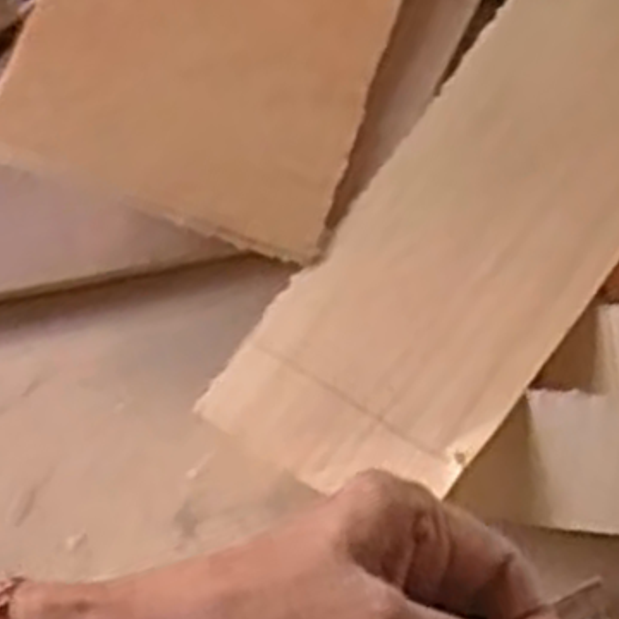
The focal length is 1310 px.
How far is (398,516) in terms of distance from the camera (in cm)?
33.0

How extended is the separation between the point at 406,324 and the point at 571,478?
0.087m

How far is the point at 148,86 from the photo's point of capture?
54.1cm

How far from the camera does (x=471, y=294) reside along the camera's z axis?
51.2 cm

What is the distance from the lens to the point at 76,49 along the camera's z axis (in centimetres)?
54.3

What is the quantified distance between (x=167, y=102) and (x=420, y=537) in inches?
10.39

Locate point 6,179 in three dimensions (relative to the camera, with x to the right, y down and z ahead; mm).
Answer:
(-117, -49, 524)

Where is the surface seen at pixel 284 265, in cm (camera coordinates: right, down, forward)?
(-1.0, -1.7, 52.2)

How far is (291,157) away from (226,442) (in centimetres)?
11.9

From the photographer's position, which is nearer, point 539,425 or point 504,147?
point 539,425

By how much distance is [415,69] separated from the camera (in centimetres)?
55.5

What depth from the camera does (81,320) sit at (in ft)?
1.741

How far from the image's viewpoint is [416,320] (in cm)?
51.0

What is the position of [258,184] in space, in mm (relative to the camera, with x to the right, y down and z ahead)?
(-20, -49, 529)

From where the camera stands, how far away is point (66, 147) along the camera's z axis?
1.738ft

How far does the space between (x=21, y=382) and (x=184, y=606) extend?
0.234m

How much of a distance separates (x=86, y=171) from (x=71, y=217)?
0.019 metres

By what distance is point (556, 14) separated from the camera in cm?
55.7

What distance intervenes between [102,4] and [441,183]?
15.5cm
